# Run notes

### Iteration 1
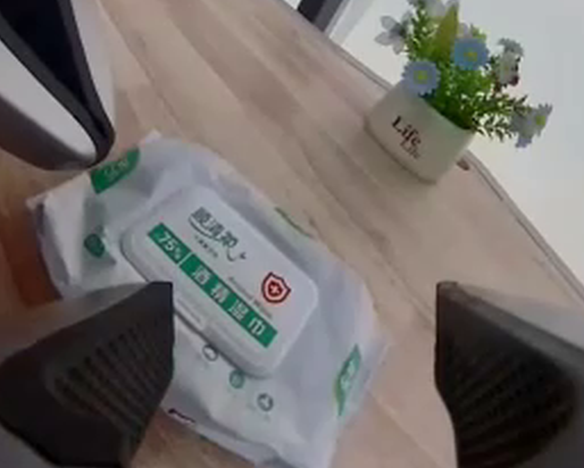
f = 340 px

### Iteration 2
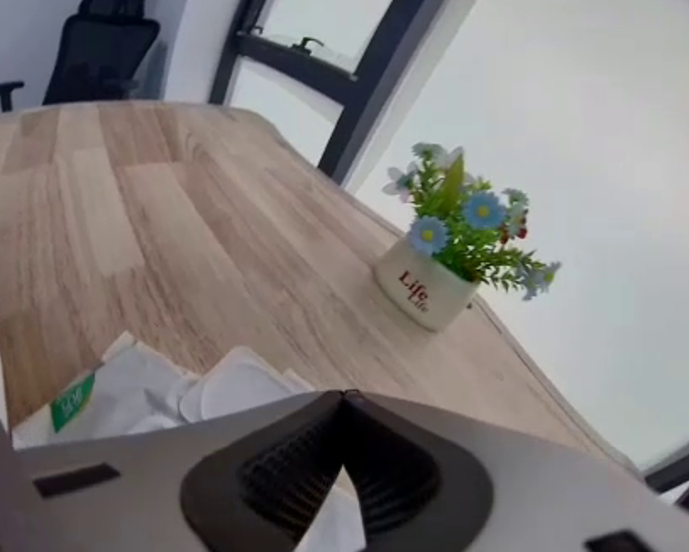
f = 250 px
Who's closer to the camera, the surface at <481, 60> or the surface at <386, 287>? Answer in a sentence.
It looks like the surface at <386, 287> is nearer.

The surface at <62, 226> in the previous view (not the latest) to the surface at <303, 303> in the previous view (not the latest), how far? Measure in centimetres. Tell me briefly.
12.9 centimetres

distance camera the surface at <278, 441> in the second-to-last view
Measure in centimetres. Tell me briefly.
Around 15.3 centimetres.

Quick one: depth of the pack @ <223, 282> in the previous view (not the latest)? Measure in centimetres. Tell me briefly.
About 17.6 centimetres.

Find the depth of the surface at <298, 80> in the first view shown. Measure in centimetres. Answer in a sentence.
It's roughly 40.1 centimetres from the lens.

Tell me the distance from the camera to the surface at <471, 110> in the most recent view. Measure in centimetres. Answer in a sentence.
It's about 58.0 centimetres away.

